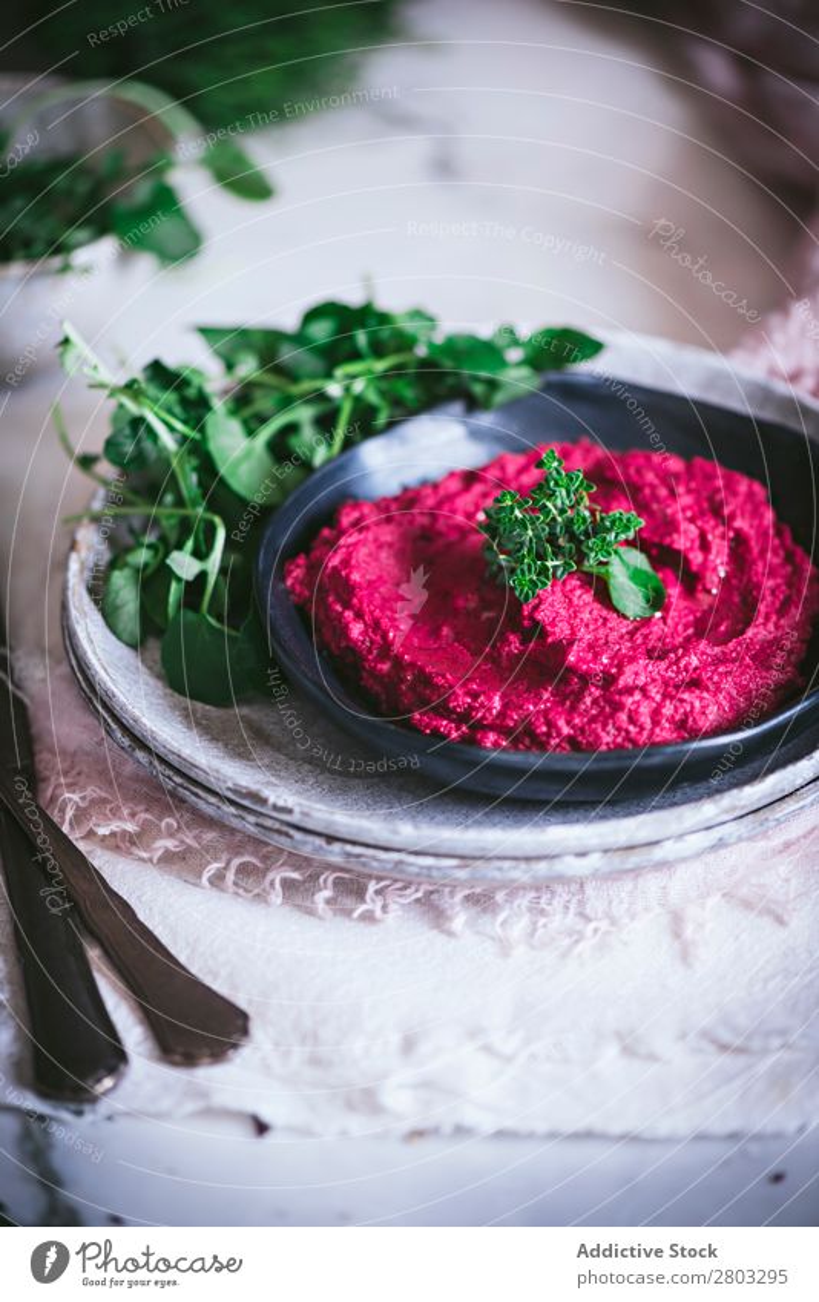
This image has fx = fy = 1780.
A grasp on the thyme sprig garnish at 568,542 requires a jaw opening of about 3.4 cm.
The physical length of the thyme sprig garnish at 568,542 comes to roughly 5.0 cm.
